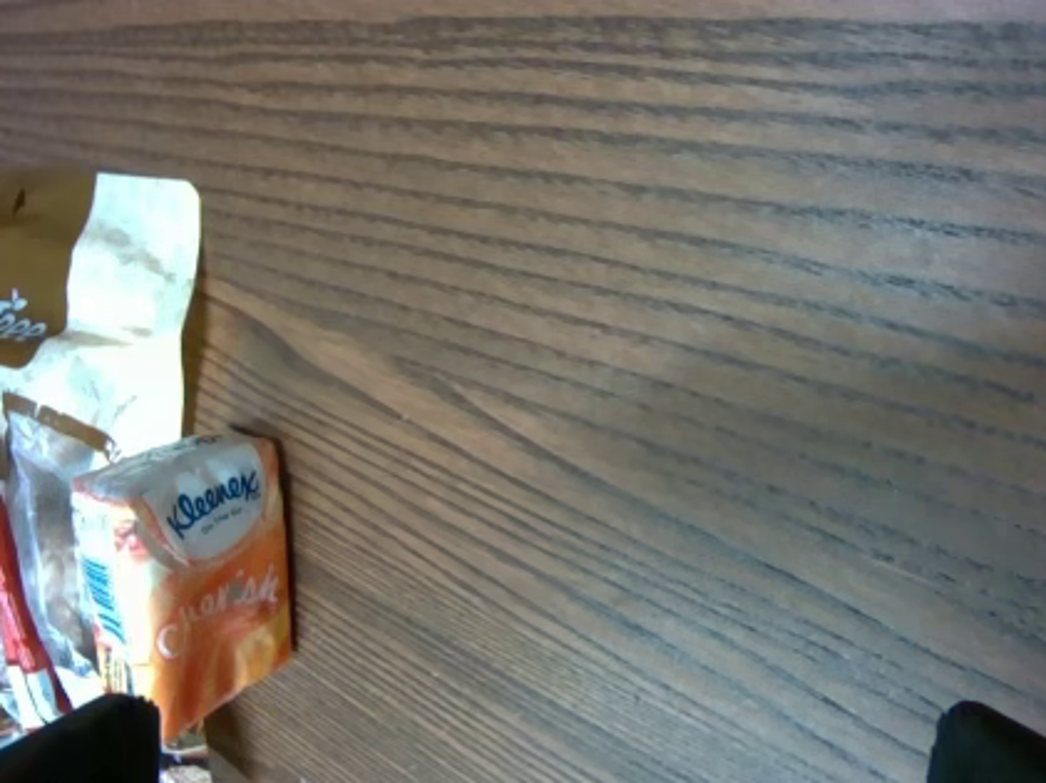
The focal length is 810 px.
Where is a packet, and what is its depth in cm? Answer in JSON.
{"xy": [177, 513], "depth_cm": 20.5}
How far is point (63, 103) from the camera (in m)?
0.24
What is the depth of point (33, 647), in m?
0.27
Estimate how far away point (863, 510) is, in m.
0.16
